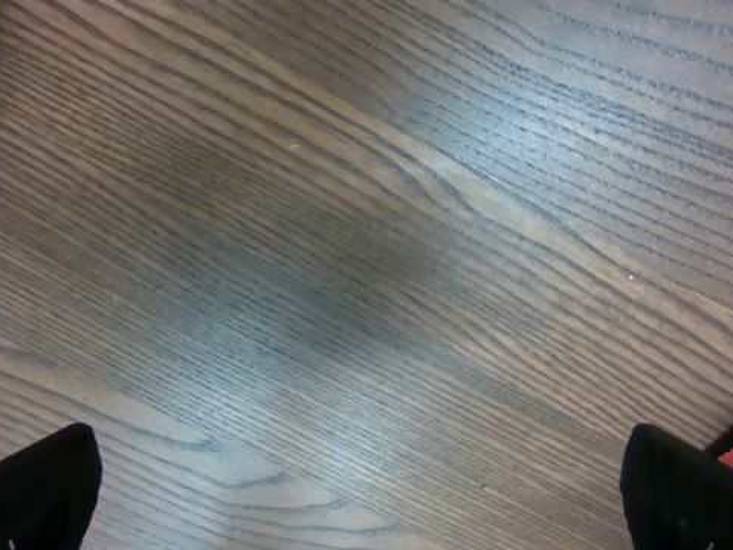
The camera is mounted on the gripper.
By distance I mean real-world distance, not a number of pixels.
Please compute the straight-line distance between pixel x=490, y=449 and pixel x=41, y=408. about 21.4 cm
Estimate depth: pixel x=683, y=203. about 19.7 cm
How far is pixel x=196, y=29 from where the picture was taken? about 18.2 cm
